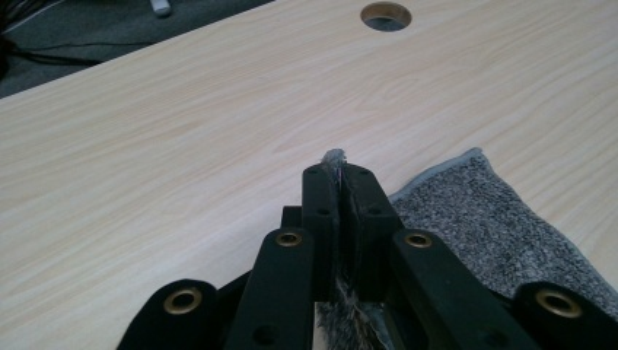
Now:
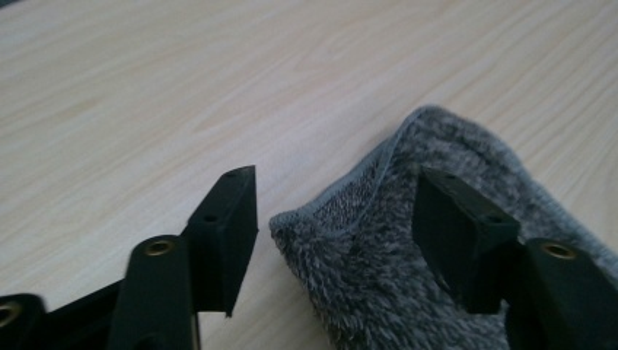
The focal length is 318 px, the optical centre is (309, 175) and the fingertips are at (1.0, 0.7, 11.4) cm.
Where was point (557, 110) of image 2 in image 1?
[585, 158]
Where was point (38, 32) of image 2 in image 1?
[158, 70]
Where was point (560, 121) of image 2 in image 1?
[588, 168]
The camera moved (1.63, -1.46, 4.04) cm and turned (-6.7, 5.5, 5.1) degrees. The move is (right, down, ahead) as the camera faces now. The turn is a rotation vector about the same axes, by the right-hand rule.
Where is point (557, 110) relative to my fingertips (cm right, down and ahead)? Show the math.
Match in image 1: (585, 158)
Lens distortion: small
Corrected for the turn = (585, 158) rotated by (6.7, -5.5, -5.1) degrees = (536, 101)
Disparity in x = 536 - 557 = -21 px
Pixels from centre = 536 - 309 = 227 px
Depth = (focal length * move right - pixels from centre * move ahead) / disparity = (318 * 1.63 - 227 * 4.04) / (-21) = (518.34 - 917.08) / (-21) = -398.74 / (-21) = 19.0 cm
Right of the camera ~ 15.0 cm
Down from the camera ~ -3.9 cm
From the fingertips = (right, down, depth) - fingertips = (15.0, -3.9, 19.0) - (1.0, 0.7, 11.4) = (14.0, -4.6, 7.6) cm
Is that point where the fingertips would close? no
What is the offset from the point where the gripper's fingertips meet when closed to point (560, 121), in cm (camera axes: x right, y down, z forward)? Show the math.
Match in image 1: (588, 168)
Lens distortion: small
Corrected for the turn = (588, 168) rotated by (6.7, -5.5, -5.1) degrees = (538, 110)
Disparity in x = 538 - 560 = -22 px
Pixels from centre = 538 - 309 = 229 px
Depth = (focal length * move right - pixels from centre * move ahead) / disparity = (318 * 1.63 - 229 * 4.04) / (-22) = (518.34 - 925.16) / (-22) = -406.82 / (-22) = 18.5 cm
Right of the camera ~ 14.8 cm
Down from the camera ~ -3.2 cm
From the fingertips = (right, down, depth) - fingertips = (14.8, -3.2, 18.5) - (1.0, 0.7, 11.4) = (13.8, -3.9, 7.1) cm
Is that point where the fingertips would close? no
